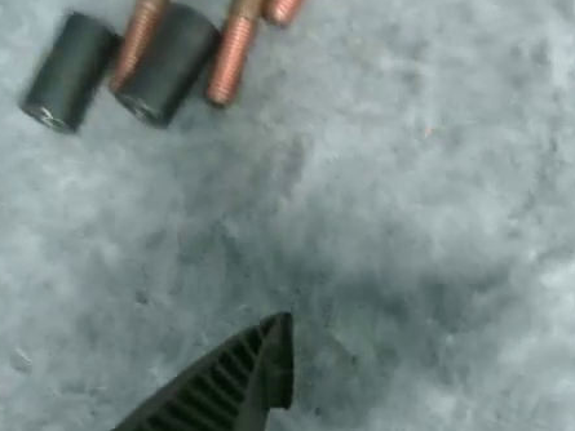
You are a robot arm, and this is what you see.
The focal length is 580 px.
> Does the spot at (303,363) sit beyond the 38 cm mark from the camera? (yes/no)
no
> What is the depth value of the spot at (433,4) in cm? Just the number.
18.0
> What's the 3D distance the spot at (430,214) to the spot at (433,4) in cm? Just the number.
6.8
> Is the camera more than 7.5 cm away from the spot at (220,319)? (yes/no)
yes
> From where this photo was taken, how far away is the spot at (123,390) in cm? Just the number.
16.5
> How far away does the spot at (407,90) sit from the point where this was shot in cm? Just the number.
17.4
